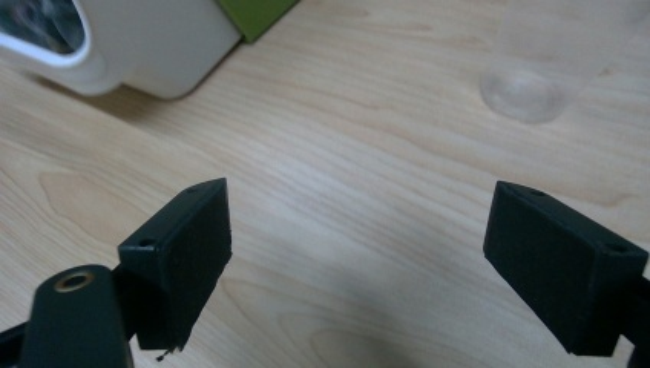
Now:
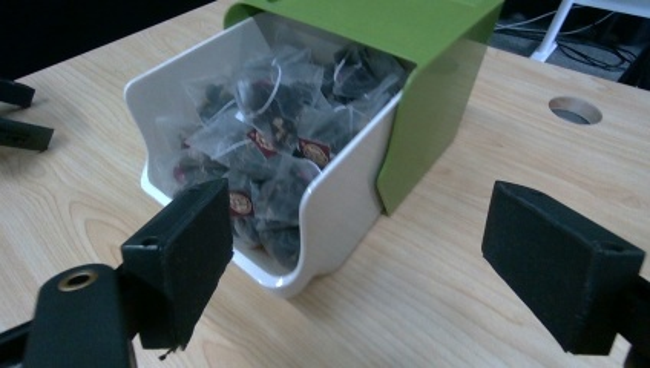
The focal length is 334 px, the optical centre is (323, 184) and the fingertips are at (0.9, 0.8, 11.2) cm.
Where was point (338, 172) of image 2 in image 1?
out of view
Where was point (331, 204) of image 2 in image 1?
out of view
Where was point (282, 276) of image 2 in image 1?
[70, 54]
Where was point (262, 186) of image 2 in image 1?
out of view
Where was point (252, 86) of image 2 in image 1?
out of view
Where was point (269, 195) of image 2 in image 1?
out of view
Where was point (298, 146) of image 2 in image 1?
out of view
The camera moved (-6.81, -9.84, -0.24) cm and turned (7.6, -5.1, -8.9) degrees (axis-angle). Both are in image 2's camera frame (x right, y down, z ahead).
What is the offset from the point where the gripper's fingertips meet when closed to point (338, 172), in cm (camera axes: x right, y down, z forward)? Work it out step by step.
Same point in image 1: out of view, so can't triangulate
Depth by eye ≈ 14.6 cm
Right of the camera = (x - centre x) · depth / focal length = (338 - 323) · 14.6 / 334 = 0.7 cm
Down from the camera = (y - centre y) · depth / focal length = (172 - 184) · 14.6 / 334 = -0.5 cm
From the fingertips = (right, down, depth) - fingertips = (0.7, -0.5, 14.6) - (0.9, 0.8, 11.2) = (-0.2, -1.3, 3.4) cm
Between the fingers? no
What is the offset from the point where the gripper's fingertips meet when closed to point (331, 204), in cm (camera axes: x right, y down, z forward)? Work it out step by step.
Same point in image 1: out of view, so can't triangulate
Depth by eye ≈ 15.9 cm
Right of the camera = (x - centre x) · depth / focal length = (331 - 323) · 15.9 / 334 = 0.4 cm
Down from the camera = (y - centre y) · depth / focal length = (204 - 184) · 15.9 / 334 = 1.0 cm
From the fingertips = (right, down, depth) - fingertips = (0.4, 1.0, 15.9) - (0.9, 0.8, 11.2) = (-0.5, 0.2, 4.7) cm
Between the fingers? no
